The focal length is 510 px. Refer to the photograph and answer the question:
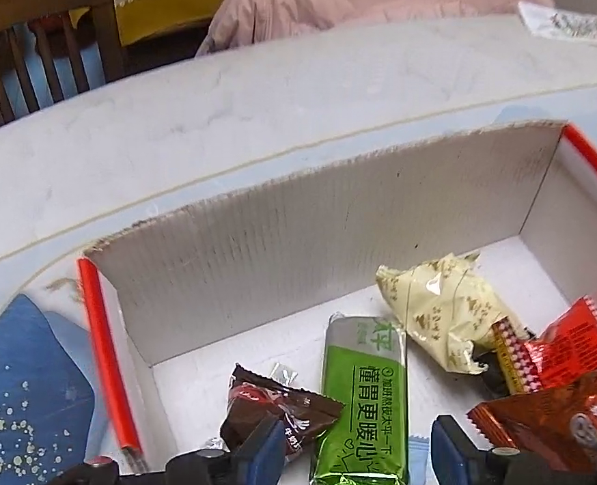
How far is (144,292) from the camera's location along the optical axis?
24.7 cm

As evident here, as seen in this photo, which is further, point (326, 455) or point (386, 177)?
point (386, 177)

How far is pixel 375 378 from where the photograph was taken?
10.11 inches

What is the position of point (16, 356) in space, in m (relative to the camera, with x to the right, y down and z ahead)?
(-0.192, 0.070, 0.302)

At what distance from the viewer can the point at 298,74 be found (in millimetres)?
490

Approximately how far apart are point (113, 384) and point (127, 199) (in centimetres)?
23.6

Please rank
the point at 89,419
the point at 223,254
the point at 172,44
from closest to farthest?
the point at 223,254 < the point at 89,419 < the point at 172,44

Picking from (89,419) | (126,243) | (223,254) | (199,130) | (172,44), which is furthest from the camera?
(172,44)

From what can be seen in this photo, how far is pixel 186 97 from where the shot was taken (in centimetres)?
46.9

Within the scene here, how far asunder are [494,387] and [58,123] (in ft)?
1.454

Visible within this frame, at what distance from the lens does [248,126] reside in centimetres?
43.7

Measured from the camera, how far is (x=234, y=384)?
0.840ft

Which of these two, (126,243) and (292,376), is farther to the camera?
(292,376)

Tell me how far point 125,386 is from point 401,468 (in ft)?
0.428

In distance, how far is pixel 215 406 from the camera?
27.7 cm

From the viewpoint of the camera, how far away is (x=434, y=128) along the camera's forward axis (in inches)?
17.08

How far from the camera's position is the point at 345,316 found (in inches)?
12.28

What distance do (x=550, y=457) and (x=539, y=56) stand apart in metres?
0.507

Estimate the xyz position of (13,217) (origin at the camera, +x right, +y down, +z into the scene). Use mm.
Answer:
(-239, -27, 381)

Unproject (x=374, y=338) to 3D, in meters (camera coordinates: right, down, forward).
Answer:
(0.042, 0.053, 0.278)

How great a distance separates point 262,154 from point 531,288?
23.1cm

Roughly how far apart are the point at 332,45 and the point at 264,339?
35.6 cm

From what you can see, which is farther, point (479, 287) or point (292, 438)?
point (479, 287)
